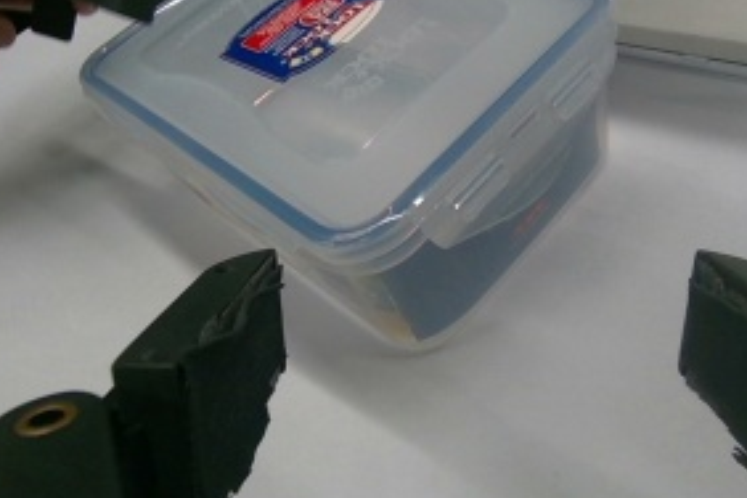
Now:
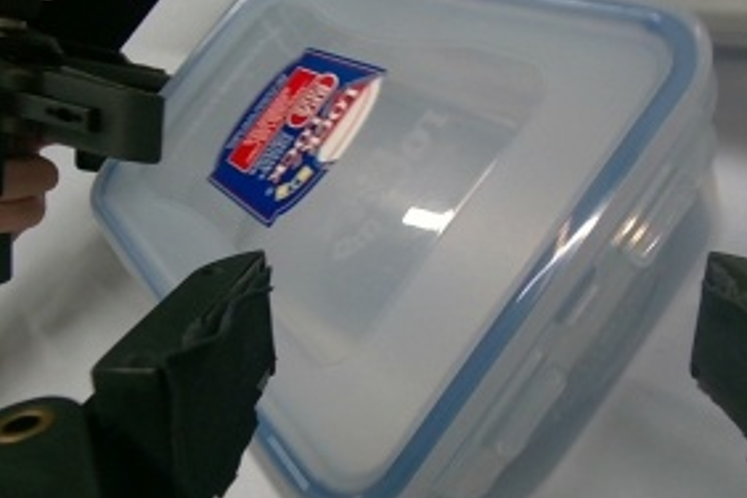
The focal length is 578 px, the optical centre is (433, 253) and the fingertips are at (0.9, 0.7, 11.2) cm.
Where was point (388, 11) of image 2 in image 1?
out of view
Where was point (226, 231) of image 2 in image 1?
[237, 91]
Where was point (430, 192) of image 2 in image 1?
[421, 63]
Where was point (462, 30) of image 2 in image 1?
out of view
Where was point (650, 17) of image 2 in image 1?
out of view
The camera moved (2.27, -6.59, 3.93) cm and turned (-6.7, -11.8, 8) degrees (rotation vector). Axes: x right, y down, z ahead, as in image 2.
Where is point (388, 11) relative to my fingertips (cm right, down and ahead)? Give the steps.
In image 1: out of view, so can't triangulate
Depth ~ 16.6 cm
Right of the camera = (x - centre x) * depth / focal length = (388 - 433) * 16.6 / 578 = -1.3 cm
Down from the camera = (y - centre y) * depth / focal length = (11 - 253) * 16.6 / 578 = -7.0 cm
Offset = (right, down, depth) - fingertips = (-1.3, -7.0, 16.6) - (0.9, 0.7, 11.2) = (-2.2, -7.7, 5.4) cm
Between the fingers? no
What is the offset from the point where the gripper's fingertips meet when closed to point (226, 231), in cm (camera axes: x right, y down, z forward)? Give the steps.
In image 1: (237, 91)
Lens distortion: small
Corrected for the turn = (237, 91) rotated by (6.7, 11.8, -8) degrees = (333, 47)
Parallax in y = 47 - 231 = -184 px
Pixels from centre = 47 - 253 = -206 px
Depth = (focal length * move down - pixels from centre * move ahead) / parallax = (578 * (-6.59) - (-206) * 3.93) / (-184) = (-3809.02 - (-809.58)) / (-184) = -2999.44 / (-184) = 16.3 cm
Right of the camera = (x - centre x) * depth / focal length = (226 - 433) * 16.3 / 578 = -5.8 cm
Down from the camera = (y - centre y) * depth / focal length = (231 - 253) * 16.3 / 578 = -0.6 cm
Offset = (right, down, depth) - fingertips = (-5.8, -0.6, 16.3) - (0.9, 0.7, 11.2) = (-6.7, -1.3, 5.1) cm
Between the fingers? no
